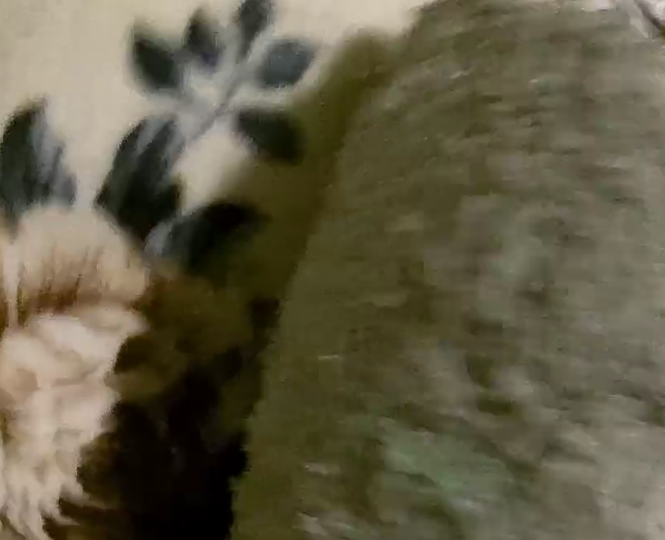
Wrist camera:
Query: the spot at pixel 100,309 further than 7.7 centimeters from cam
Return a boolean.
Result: True
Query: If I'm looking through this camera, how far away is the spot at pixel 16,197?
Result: 10.2 centimeters
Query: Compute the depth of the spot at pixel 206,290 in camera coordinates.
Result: 12.5 centimeters
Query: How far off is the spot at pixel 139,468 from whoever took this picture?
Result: 11.5 centimeters
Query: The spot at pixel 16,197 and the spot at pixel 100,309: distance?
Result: 3.6 centimeters
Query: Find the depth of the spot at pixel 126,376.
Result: 11.6 centimeters
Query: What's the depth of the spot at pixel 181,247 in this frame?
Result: 12.1 centimeters
